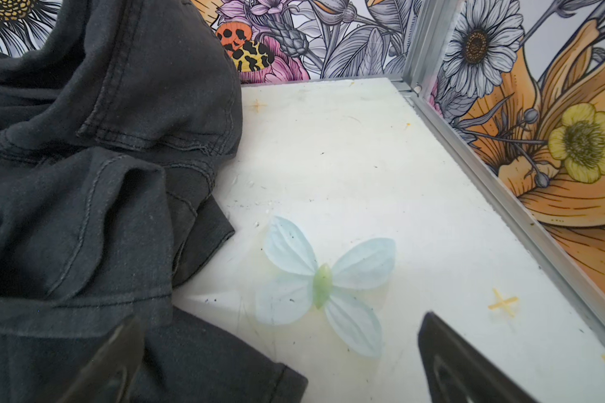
**is the pale butterfly at pixel x=320, y=281 left of the jaws**
No

**If I want the fingers aimed exactly at the dark hem at pixel x=191, y=363, how do I shift them without going forward?**
Left by 4.5 cm; down by 6.4 cm

**What is the remaining forward travel for the fingers to reach the pale butterfly at pixel x=320, y=281?**
Around 8.5 cm

**What is the depth value of the dark hem at pixel x=191, y=363?**
Around 14.8 cm

